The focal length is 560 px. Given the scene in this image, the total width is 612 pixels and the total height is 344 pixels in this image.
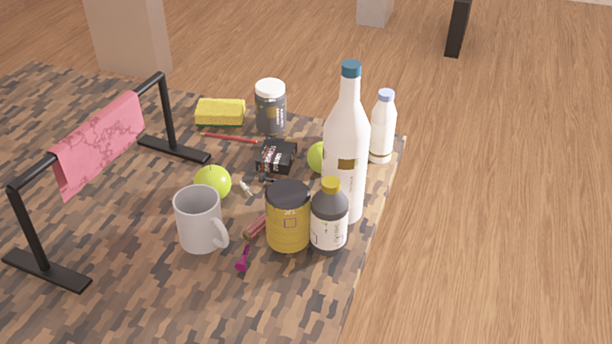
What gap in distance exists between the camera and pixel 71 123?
122.1cm

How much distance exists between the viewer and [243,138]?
3.854 feet

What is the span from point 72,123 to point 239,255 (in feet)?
1.799

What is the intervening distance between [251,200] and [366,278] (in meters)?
1.108

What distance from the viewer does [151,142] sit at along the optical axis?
3.780ft

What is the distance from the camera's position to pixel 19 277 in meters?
0.893

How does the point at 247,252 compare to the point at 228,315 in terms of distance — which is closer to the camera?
the point at 228,315

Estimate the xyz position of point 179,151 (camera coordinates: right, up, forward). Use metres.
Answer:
(-0.255, 0.042, 1.131)

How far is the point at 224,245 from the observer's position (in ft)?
2.953

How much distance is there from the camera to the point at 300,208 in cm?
87.6

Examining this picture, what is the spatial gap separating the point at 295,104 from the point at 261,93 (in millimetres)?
1815

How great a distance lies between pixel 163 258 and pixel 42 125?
1.658 ft

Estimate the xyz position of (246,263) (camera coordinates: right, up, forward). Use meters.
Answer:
(-0.097, -0.148, 0.903)

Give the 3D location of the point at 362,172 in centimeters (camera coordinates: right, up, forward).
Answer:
(9.5, -0.1, 93.1)

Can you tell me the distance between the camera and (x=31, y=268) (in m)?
0.892

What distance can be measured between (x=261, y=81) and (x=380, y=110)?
0.264m

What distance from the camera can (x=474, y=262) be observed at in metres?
2.106

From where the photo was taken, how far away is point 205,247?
0.927 meters

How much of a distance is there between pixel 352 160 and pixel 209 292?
0.308 meters
